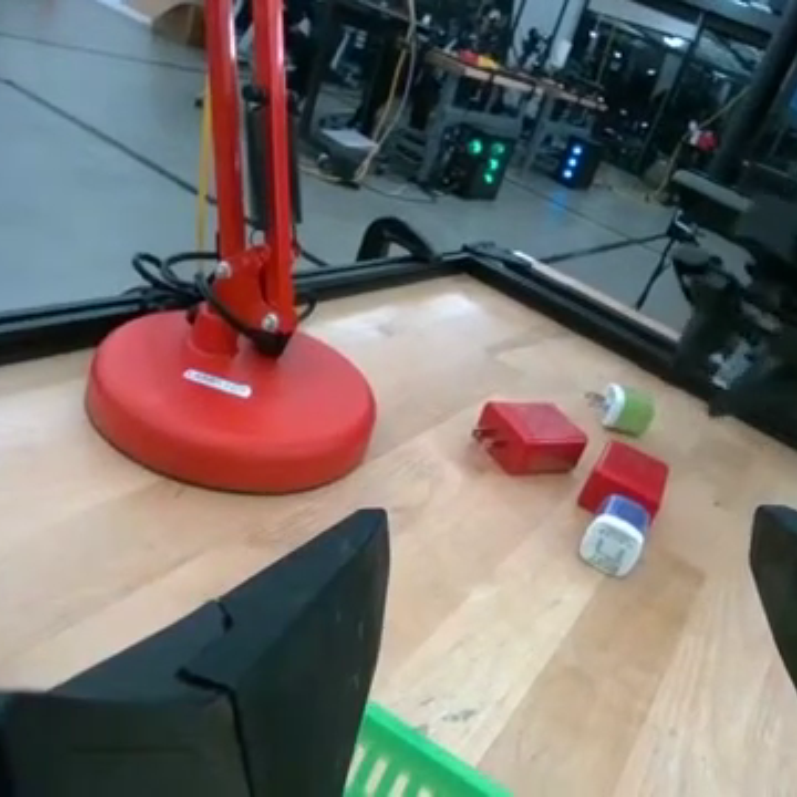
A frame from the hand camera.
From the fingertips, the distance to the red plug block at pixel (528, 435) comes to 0.32 m.
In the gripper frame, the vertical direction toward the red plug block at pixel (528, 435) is down.
